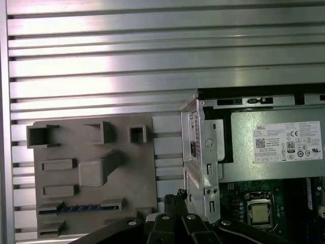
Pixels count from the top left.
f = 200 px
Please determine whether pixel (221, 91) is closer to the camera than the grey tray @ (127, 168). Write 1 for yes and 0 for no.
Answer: 1
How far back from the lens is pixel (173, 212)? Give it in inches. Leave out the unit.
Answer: 5.3
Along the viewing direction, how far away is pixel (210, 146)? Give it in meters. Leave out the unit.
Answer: 0.205
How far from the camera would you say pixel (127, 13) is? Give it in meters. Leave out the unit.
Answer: 0.382
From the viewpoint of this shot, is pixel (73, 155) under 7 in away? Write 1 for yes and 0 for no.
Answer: 0
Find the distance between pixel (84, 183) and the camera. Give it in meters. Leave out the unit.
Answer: 0.226
